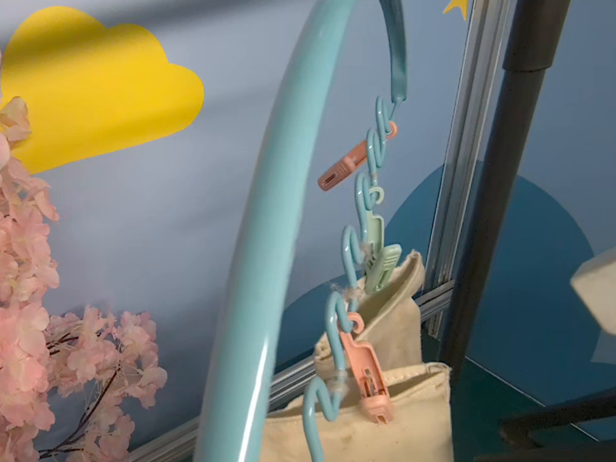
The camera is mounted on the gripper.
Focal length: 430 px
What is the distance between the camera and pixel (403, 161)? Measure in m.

0.765 meters

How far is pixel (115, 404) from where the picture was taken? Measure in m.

0.431 meters

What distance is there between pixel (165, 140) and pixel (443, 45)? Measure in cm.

45.4 centimeters

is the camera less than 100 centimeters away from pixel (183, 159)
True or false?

true

